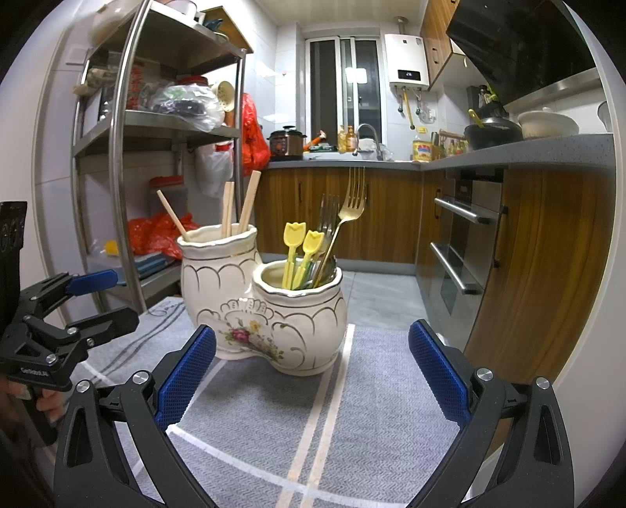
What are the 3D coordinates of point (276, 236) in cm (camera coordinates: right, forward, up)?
(-27.7, 181.3, 16.7)

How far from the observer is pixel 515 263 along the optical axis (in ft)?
1.25

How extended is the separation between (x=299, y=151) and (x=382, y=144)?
735 mm

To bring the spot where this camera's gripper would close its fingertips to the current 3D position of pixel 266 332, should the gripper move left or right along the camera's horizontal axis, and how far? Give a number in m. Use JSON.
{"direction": "left", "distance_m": 0.043}

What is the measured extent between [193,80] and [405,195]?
1.39 metres

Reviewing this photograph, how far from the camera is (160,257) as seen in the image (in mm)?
580

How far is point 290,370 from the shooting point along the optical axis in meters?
0.22

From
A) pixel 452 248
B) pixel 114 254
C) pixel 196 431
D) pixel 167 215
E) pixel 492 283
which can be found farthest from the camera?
pixel 452 248

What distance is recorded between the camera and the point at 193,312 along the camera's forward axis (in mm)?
214

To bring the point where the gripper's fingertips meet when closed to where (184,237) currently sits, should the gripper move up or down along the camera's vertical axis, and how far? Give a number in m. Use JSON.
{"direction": "up", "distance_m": 0.058}

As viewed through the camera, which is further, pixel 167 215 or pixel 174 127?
pixel 167 215

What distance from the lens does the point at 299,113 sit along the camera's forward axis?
1.95m

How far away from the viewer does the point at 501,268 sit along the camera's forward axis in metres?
0.44

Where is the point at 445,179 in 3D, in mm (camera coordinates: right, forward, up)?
(604, 948, 363)

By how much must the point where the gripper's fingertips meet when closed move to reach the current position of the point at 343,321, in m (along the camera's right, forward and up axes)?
(0.026, 0.087, -0.021)

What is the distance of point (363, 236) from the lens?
1.65 m

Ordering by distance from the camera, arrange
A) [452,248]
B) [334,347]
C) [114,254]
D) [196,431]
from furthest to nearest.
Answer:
[452,248], [114,254], [334,347], [196,431]

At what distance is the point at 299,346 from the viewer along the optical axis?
0.642 ft

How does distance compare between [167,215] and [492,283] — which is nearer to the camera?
[492,283]

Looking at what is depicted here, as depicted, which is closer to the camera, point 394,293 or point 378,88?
point 394,293

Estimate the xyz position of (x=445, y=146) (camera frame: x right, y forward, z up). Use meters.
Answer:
(1.045, 1.559, 0.888)

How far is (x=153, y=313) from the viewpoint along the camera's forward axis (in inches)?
12.25

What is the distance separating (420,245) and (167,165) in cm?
155.7

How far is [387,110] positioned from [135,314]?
2295 mm

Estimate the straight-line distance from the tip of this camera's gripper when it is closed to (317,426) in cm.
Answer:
10.8

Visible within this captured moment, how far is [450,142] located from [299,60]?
5.216 ft

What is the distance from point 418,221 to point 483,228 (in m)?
1.01
